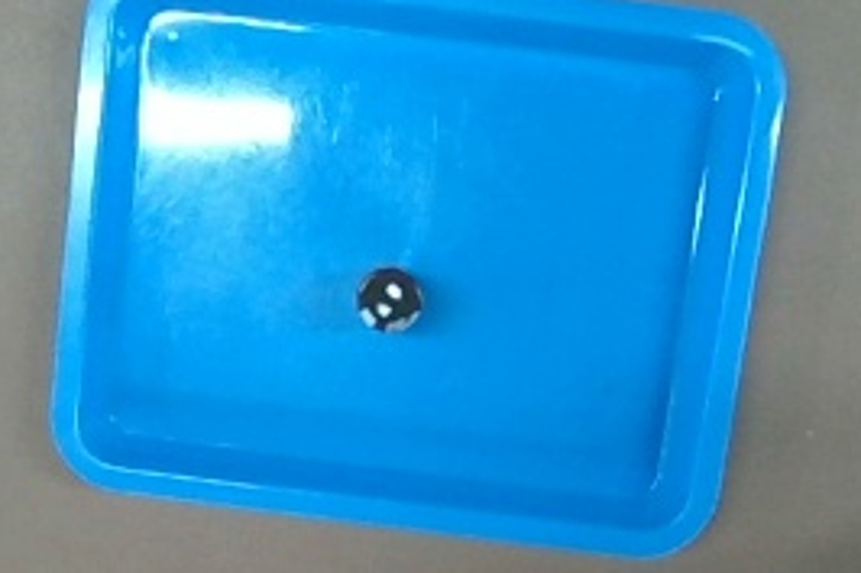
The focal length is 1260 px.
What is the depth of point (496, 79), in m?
0.618
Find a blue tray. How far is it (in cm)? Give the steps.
Pixel: (292, 127)
Edges: (73, 208), (751, 293)
Apparent span = √((751 - 73)² + (293 - 208)²) = 683 px
Actual span ≈ 33.1 cm
Depth = focal length × actual span / apparent span = 1260 × 33.1 / 683 = 61.1 cm
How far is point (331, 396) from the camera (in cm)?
64.6
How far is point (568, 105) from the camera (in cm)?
62.0
